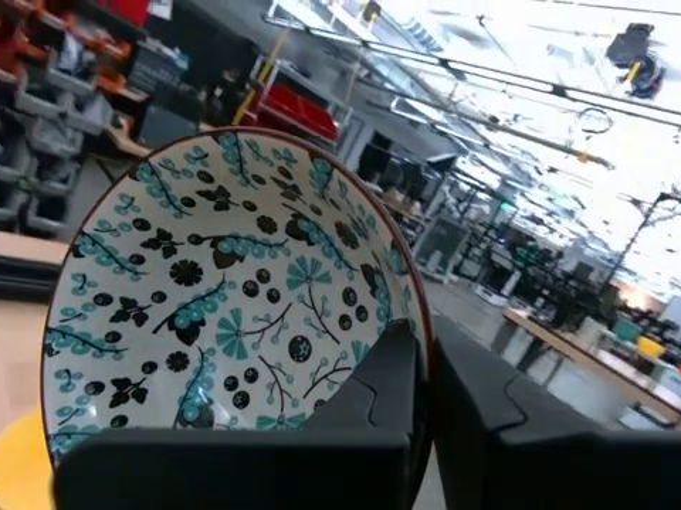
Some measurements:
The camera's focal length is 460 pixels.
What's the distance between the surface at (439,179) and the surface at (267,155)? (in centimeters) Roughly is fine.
534 cm
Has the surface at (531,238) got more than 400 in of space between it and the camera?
No
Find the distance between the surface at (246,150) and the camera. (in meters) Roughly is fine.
0.13 m
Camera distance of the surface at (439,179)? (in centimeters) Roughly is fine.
527 cm
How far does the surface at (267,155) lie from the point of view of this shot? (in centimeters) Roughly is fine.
13 cm
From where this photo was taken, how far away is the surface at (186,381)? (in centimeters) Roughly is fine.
16 cm
